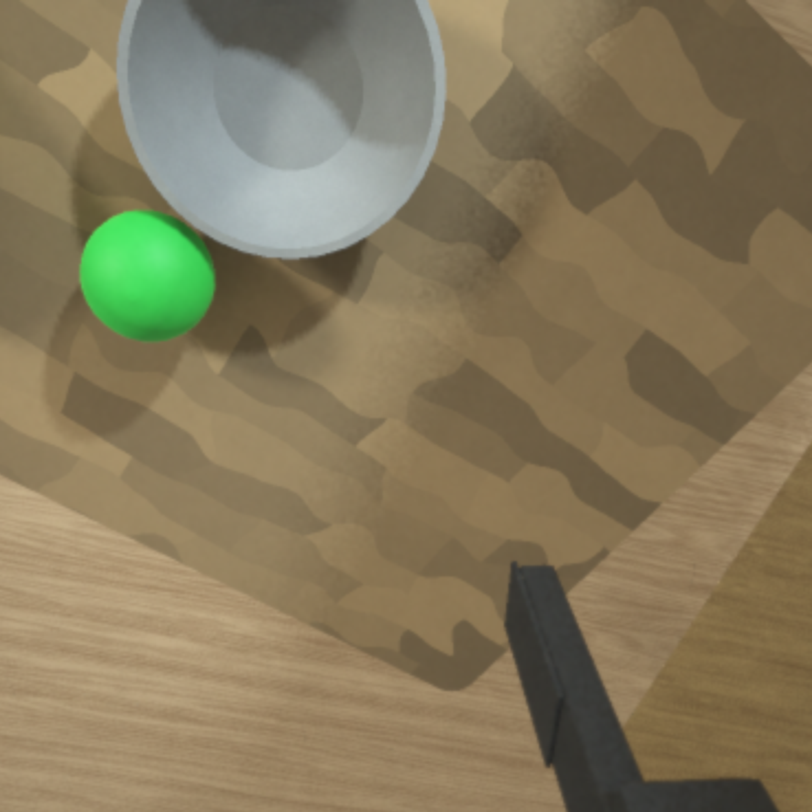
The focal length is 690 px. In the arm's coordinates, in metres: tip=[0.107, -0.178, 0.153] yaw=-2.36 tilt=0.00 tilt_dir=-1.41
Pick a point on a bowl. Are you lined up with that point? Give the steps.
Bowl: pixel (282, 113)
Going straight down, the gripper lands at: (287, 316)
Offset right in the image: about 0.003 m
Offset up in the image: about 0.070 m
Image right, in the arm's axes = (cos(yaw), sin(yaw)) = (cos(-2.36), sin(-2.36)) = (-0.710, -0.704)
Image up, in the arm's axes = (-sin(yaw), cos(yaw)) = (0.704, -0.710)
Move = offset right * image right + offset up * image up = 0.003 * (-0.710, -0.704) + 0.070 * (0.704, -0.710) = (0.047, -0.052) m
Target = tip + move = (0.107, -0.178) + (0.047, -0.052) = (0.154, -0.230) m
Length of the move = sqrt(0.047^2 + (-0.052)^2) = 0.070 m
Lined up (within 0.02 m)? 0.070 >= 0.02, so no
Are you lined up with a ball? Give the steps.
Ball: pixel (148, 276)
Going straight down, the gripper lands at: (287, 316)
Offset right in the image: about -0.038 m
Offset up in the image: about 0.029 m
Image right, in the arm's axes = (cos(yaw), sin(yaw)) = (cos(-2.36), sin(-2.36)) = (-0.710, -0.704)
Image up, in the arm's axes = (-sin(yaw), cos(yaw)) = (0.704, -0.710)
Move = offset right * image right + offset up * image up = -0.038 * (-0.710, -0.704) + 0.029 * (0.704, -0.710) = (0.047, 0.006) m
Target = tip + move = (0.107, -0.178) + (0.047, 0.006) = (0.154, -0.172) m
Length of the move = sqrt(0.047^2 + 0.006^2) = 0.047 m
Lined up (within 0.02 m)? 0.047 >= 0.02, so no
